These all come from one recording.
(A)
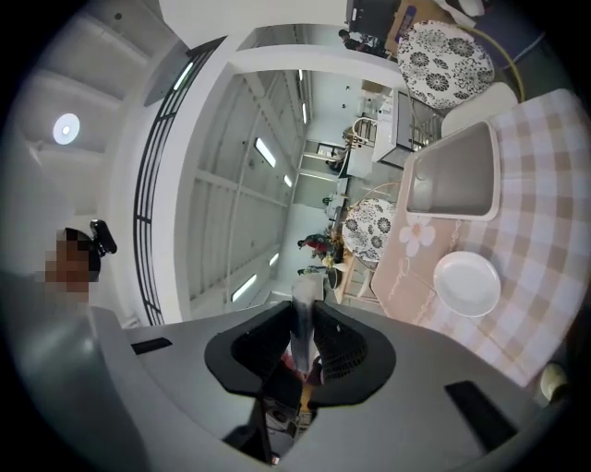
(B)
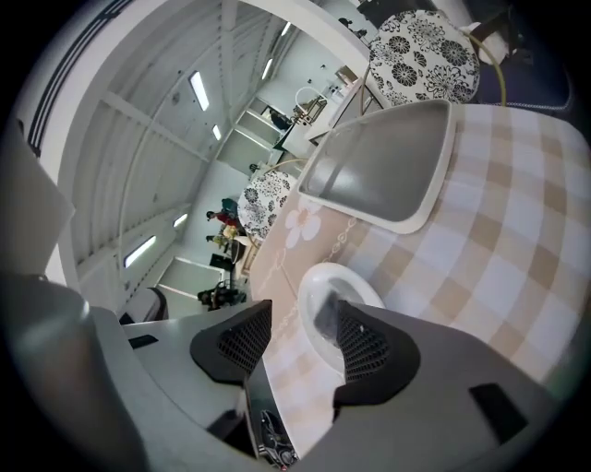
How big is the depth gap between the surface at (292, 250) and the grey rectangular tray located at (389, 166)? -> Roughly 0.5 ft
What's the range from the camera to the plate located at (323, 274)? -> Roughly 0.7 ft
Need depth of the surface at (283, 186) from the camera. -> Roughly 2.4 ft
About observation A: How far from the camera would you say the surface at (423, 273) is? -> Roughly 1.0 ft
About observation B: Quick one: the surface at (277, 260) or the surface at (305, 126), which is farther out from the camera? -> The surface at (305, 126)
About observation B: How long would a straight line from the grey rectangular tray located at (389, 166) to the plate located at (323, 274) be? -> Roughly 0.6 ft
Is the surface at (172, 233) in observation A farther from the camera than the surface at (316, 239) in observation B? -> Yes
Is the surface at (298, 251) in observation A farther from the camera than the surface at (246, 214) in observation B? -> Yes
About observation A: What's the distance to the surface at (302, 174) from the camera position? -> Roughly 15.6 ft
